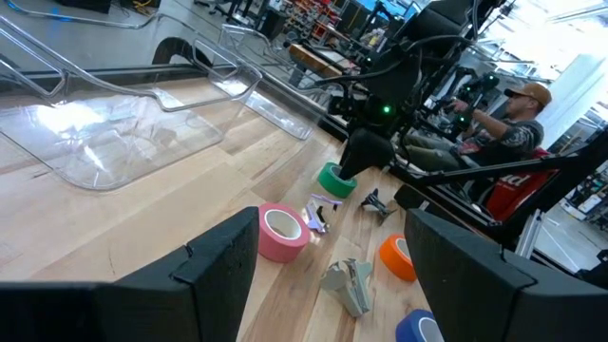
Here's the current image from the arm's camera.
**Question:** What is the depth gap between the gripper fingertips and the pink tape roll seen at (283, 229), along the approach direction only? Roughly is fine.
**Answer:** About 0.19 m

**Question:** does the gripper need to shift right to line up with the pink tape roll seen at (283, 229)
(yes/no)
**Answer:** No

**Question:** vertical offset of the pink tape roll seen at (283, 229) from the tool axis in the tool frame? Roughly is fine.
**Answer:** Down 0.11 m

